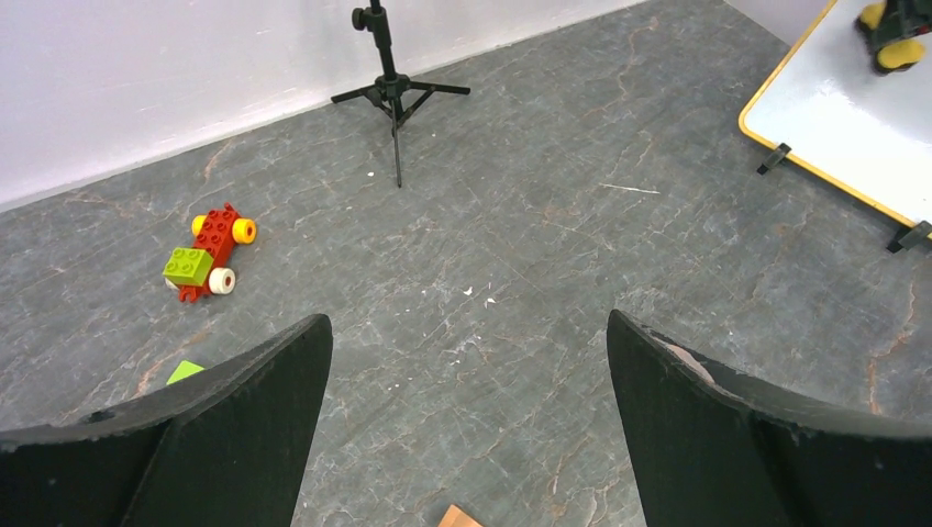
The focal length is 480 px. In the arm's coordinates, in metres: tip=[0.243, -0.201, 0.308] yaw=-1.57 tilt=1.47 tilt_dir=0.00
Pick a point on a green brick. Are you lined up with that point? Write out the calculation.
Green brick: at (187, 266)
Where the gripper would land if lowered vertically: (480, 484)
Offset right in the image ≈ -0.282 m
Offset up in the image ≈ 0.189 m
Image right, in the arm's axes = (cos(yaw), sin(yaw)) = (cos(-1.57), sin(-1.57)) = (0.001, -1.000)
Image up, in the arm's axes = (-sin(yaw), cos(yaw)) = (1.000, 0.001)
Move = offset right · image right + offset up · image up = -0.282 · (0.001, -1.000) + 0.189 · (1.000, 0.001) = (0.189, 0.282) m
Goal = tip + move = (0.243, -0.201) + (0.189, 0.282) = (0.432, 0.081) m
Distance to move = √(0.189² + 0.282²) = 0.339 m
Lined up (within 0.02 m)? 0.339 ≥ 0.02, so no
